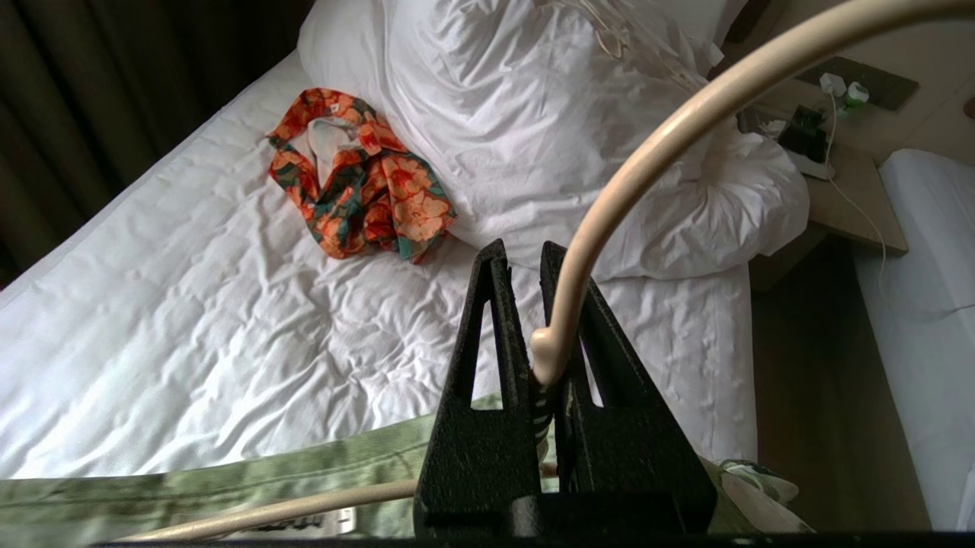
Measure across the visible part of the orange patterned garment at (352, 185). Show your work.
Real size ~ 22.7 cm
Edges: (309, 228), (398, 140)
Size in the image = sqrt((398 - 309)**2 + (228 - 140)**2) = 125 px
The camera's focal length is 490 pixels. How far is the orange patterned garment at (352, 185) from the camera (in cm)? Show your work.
Depth = focal length * real size / size in the image = 490 * 22.7 / 125 = 89.0 cm
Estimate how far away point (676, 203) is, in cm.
87.5
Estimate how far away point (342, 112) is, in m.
0.936
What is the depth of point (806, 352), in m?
1.722
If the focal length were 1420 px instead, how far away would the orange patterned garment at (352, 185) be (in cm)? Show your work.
Depth = focal length * real size / size in the image = 1420 * 22.7 / 125 = 257.9 cm
